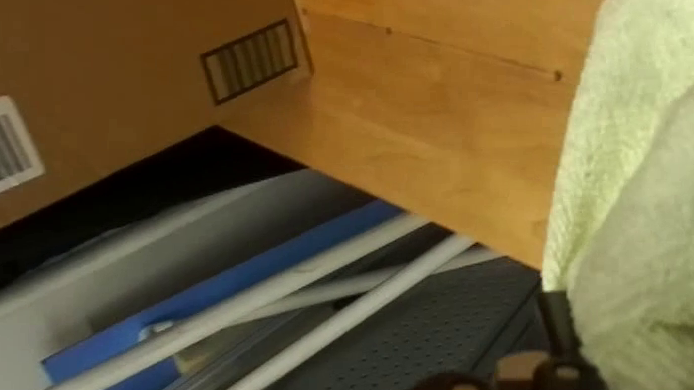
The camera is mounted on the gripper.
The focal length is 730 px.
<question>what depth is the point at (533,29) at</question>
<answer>40.5 centimeters</answer>
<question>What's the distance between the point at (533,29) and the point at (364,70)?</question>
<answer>16.9 centimeters</answer>
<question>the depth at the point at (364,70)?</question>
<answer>54.8 centimeters</answer>
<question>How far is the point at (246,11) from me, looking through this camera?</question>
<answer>55.8 centimeters</answer>
